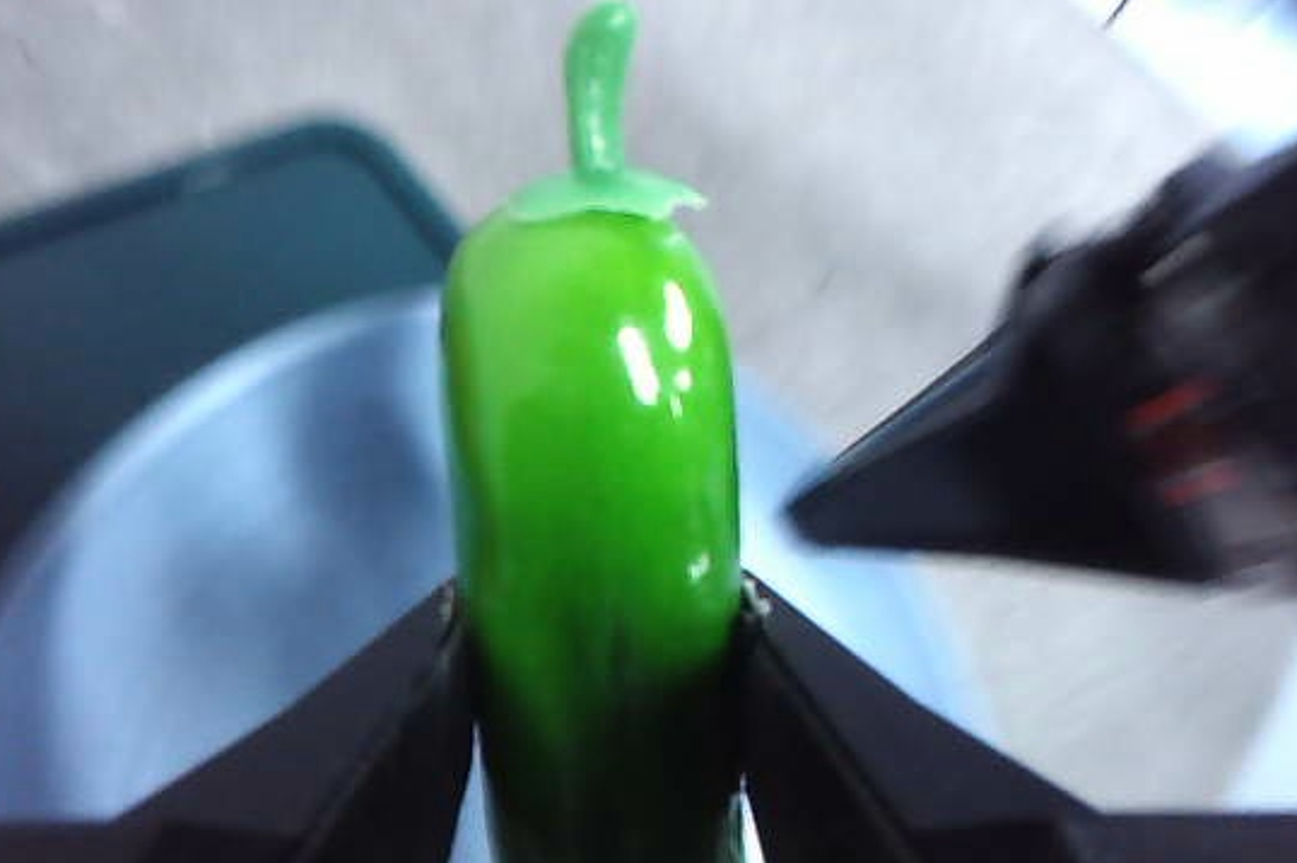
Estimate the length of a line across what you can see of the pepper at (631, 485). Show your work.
Physical span ≈ 2.9 cm
Opposite edges: (454, 497), (737, 479)
Span in pixels = √((737 − 454)² + (497 − 479)²) = 284 px
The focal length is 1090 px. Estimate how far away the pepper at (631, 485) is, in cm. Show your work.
Depth = focal length × physical span / span in pixels = 1090 × 2.9 / 284 = 11.1 cm
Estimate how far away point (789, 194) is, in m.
0.499
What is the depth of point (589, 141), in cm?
11.9
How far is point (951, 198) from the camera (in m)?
0.539
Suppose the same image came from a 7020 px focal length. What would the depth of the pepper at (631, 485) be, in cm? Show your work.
Depth = focal length × physical span / span in pixels = 7020 × 2.9 / 284 = 71.7 cm
